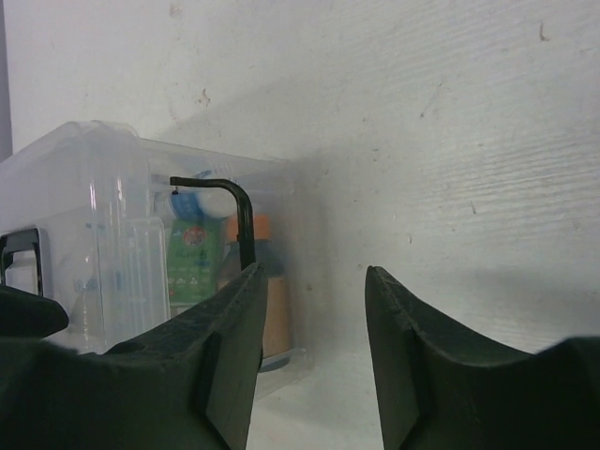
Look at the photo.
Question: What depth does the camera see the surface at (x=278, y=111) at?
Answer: roughly 29.1 cm

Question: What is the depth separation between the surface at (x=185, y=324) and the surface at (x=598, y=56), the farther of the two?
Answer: roughly 7.5 cm

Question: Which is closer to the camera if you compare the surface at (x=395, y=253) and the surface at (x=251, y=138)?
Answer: the surface at (x=395, y=253)

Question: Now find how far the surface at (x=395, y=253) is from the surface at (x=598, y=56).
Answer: roughly 13.3 cm

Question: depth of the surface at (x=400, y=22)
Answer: roughly 22.7 cm

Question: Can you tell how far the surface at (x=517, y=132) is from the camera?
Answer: roughly 18.7 cm

